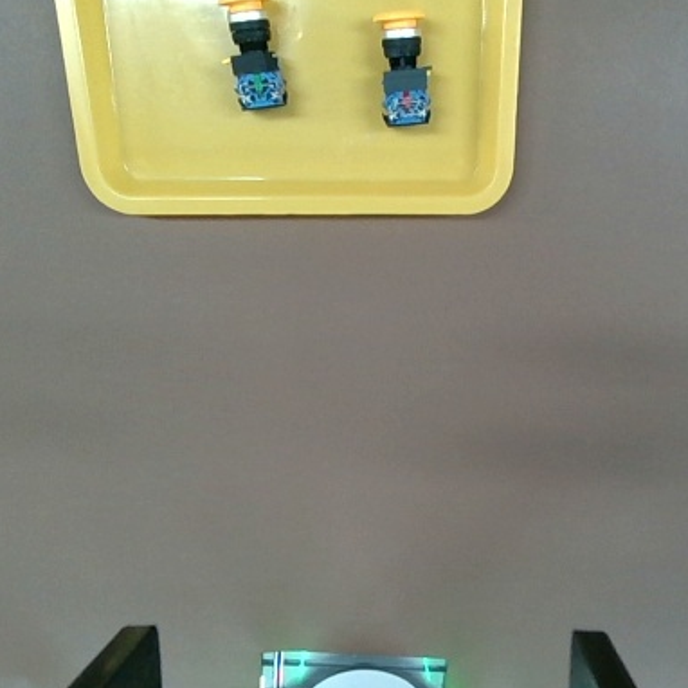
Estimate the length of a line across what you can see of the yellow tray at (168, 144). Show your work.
Actual span ~ 33.5 cm
Opposite edges: (69, 85), (516, 85)
Span in pixels = 516 - 69 = 447 px
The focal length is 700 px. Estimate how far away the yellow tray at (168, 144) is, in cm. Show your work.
Distance = focal length * actual span / span in pixels = 700 * 33.5 / 447 = 52.5 cm
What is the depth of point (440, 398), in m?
0.64
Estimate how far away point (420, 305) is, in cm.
60.8
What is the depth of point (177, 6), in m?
0.52
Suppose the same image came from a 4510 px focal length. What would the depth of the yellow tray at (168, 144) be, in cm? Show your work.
Distance = focal length * actual span / span in pixels = 4510 * 33.5 / 447 = 338.0 cm
